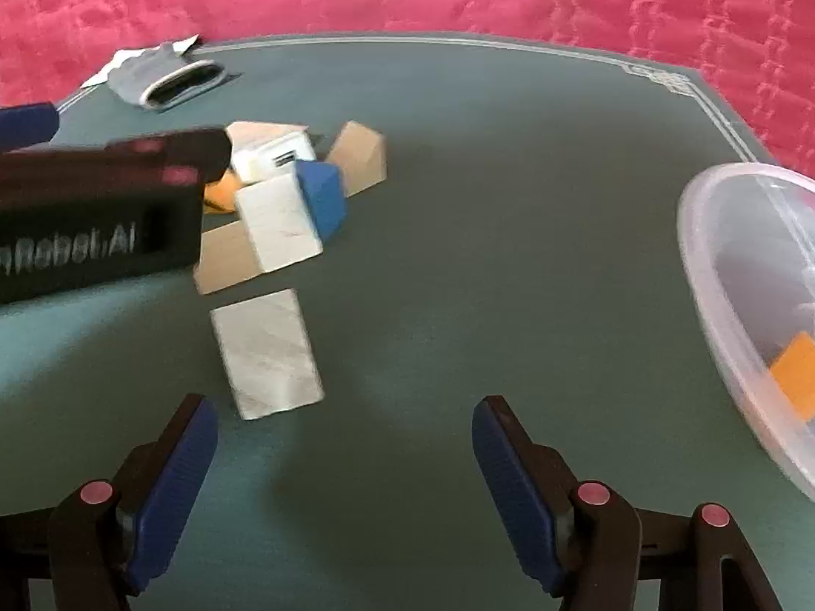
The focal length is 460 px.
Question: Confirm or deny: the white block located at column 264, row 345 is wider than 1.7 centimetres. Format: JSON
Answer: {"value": true}

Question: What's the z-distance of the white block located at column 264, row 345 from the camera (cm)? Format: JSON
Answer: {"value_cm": 15.8}

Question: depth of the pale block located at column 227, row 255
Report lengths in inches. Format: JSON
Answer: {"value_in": 8.1}

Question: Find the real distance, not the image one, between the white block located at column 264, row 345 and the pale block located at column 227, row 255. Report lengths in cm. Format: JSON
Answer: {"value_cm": 6.4}

